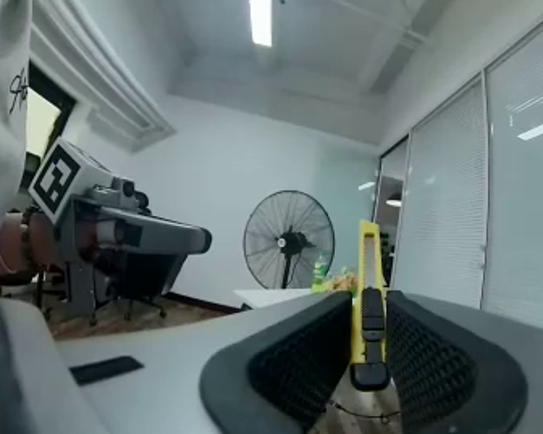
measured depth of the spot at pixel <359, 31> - 7 feet.
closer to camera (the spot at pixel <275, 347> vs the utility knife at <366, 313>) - The spot at pixel <275, 347>.
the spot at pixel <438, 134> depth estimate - 5 feet.
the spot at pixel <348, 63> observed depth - 9 feet.
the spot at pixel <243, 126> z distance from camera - 10 feet.
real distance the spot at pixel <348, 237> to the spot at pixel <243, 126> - 6 feet.
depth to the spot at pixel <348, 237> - 10 feet.
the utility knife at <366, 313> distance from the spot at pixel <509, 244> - 4 feet.
